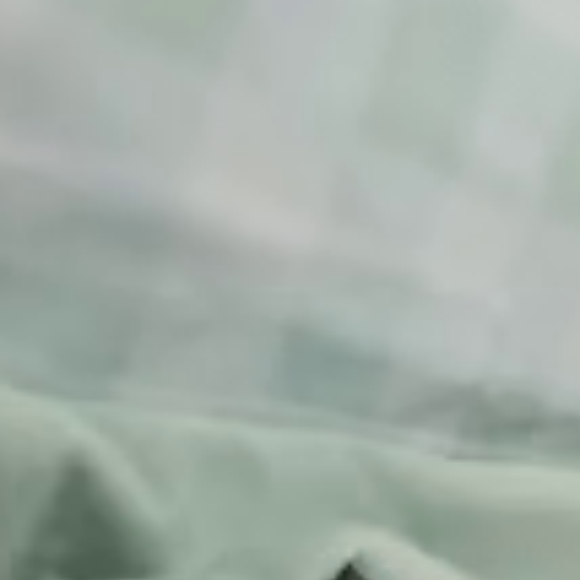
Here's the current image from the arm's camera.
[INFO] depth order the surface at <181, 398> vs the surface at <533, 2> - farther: the surface at <533, 2>
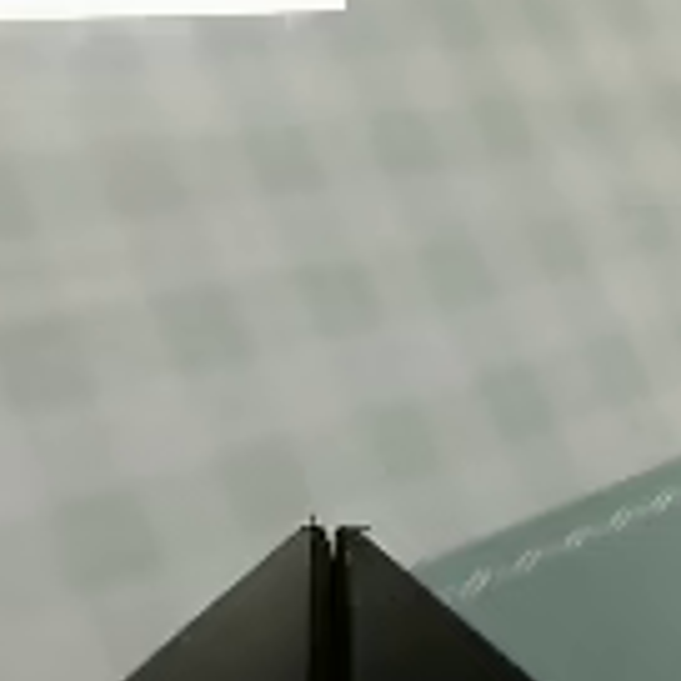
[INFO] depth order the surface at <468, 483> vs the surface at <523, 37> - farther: the surface at <523, 37>
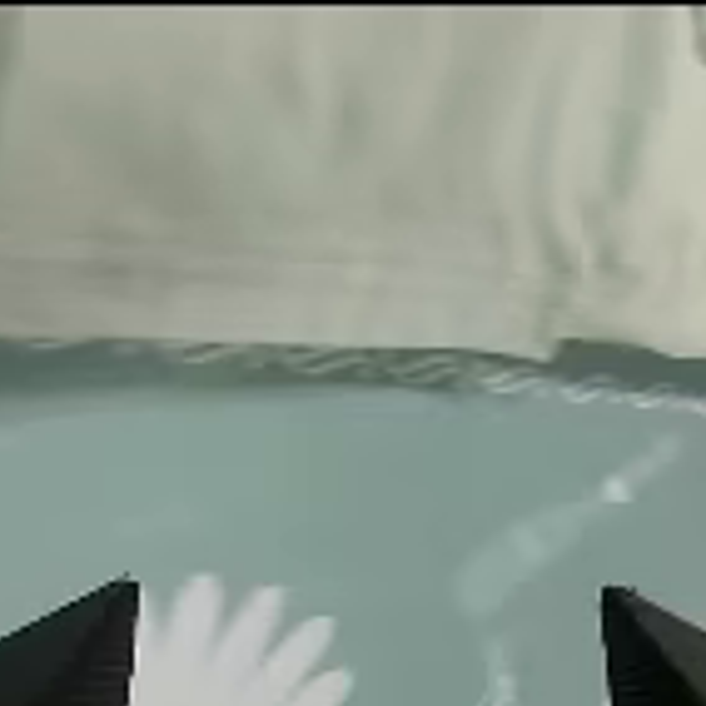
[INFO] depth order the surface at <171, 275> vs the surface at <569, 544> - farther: the surface at <569, 544>
